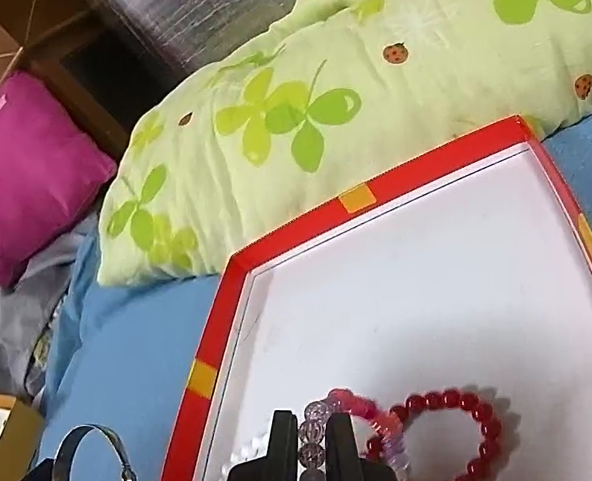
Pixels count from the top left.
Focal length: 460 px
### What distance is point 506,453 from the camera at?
Approx. 16.5 centimeters.

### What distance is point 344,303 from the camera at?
Approx. 30.3 centimeters.

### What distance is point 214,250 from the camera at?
Approx. 43.8 centimeters.

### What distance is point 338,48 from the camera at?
Approx. 36.4 centimeters.

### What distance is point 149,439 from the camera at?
Approx. 34.4 centimeters.

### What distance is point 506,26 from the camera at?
Approx. 27.2 centimeters.

